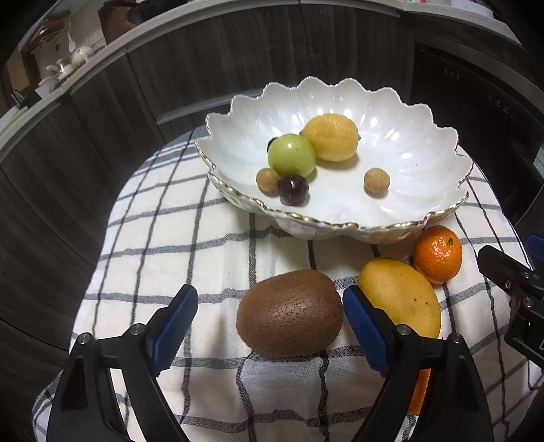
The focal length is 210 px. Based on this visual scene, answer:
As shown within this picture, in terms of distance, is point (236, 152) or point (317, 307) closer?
point (317, 307)

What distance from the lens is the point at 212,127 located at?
0.675 feet

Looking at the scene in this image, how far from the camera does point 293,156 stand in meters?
0.187

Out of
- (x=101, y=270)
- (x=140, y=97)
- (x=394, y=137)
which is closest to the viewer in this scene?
(x=101, y=270)

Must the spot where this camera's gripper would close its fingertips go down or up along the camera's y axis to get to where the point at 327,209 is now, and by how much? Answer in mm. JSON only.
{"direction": "up", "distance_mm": 55}

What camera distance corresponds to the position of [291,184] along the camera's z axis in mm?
181

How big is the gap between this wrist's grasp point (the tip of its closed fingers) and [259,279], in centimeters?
3.5

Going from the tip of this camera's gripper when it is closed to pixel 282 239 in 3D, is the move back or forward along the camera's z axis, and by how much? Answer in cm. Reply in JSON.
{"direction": "forward", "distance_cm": 5.1}

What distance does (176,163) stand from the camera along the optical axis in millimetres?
290

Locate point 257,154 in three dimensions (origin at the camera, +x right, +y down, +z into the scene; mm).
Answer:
(-15, -93, 243)

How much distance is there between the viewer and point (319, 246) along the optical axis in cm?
17.3

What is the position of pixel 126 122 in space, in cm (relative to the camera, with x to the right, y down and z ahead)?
(-58.4, -44.5, 62.2)

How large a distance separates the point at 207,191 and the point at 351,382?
9.30 inches

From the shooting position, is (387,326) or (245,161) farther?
(245,161)

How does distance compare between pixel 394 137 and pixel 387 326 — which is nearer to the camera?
pixel 387 326

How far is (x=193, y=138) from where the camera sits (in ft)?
1.086

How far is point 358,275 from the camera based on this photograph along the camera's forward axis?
15.3 cm

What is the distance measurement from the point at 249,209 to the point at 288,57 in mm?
660

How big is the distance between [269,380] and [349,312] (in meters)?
0.071

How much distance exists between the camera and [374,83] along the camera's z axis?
556 mm

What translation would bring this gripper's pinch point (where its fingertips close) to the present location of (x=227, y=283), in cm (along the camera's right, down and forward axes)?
(-3.4, 0.8, 3.5)

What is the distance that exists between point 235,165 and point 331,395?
22.2 cm

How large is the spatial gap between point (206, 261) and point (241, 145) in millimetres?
144

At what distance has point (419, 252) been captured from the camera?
13.2cm

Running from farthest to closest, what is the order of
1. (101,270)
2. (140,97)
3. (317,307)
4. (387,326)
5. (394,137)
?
(140,97)
(394,137)
(101,270)
(317,307)
(387,326)

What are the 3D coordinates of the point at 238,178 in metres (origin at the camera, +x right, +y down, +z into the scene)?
(-0.030, -0.051, 0.195)

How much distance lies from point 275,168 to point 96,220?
3.155 ft
